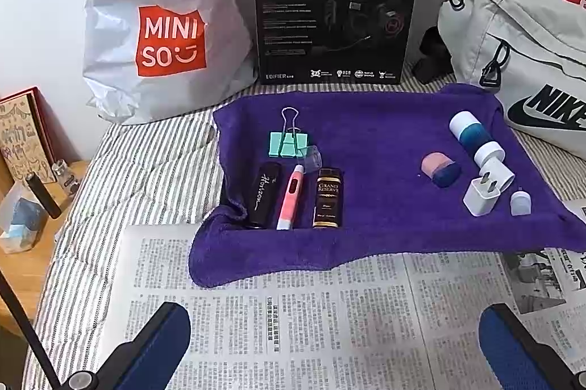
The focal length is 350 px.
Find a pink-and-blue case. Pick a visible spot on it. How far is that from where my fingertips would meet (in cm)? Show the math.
Where the fingertips would meet: pixel (334, 297), depth: about 13.1 cm
Pink-and-blue case: pixel (440, 169), depth: about 35.5 cm
Ahead = object depth - fingertip depth = 35.5 - 13.1 = 22.4 cm
Right of the fingertips: about 11.1 cm
Down from the fingertips: about -7.4 cm
Total distance = sqrt(ahead^2 + right^2 + down^2) = sqrt(22.4^2 + 11.1^2 + (-7.4)^2) = 26.1 cm
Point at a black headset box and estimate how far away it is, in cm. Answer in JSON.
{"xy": [334, 4], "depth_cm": 39.9}
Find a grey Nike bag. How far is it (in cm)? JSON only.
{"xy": [561, 78], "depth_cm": 36.7}
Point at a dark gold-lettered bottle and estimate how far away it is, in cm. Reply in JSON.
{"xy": [328, 197], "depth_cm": 33.6}
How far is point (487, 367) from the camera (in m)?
0.24
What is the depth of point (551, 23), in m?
0.36
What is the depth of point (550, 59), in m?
0.37
